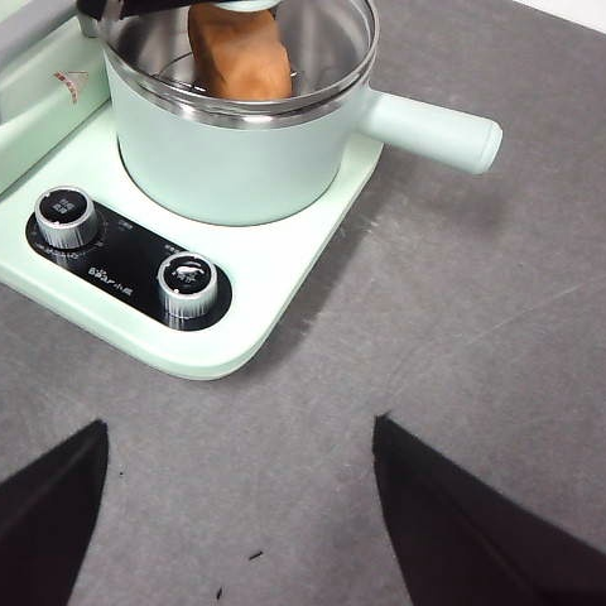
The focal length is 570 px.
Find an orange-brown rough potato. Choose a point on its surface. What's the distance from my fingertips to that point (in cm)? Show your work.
Where the fingertips would meet: pixel (244, 437), depth ≈ 12.3 cm
Orange-brown rough potato: pixel (239, 53), depth ≈ 32.2 cm
Ahead = object depth - fingertip depth = 32.2 - 12.3 = 19.9 cm
Right of the fingertips ≈ -0.1 cm
Down from the fingertips ≈ -16.9 cm
Distance = sqrt(ahead^2 + right^2 + down^2) = sqrt(19.9^2 + (-0.1)^2 + (-16.9)^2) = 26.1 cm
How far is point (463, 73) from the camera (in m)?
0.542
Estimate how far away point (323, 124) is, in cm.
30.5
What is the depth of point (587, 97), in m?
0.537
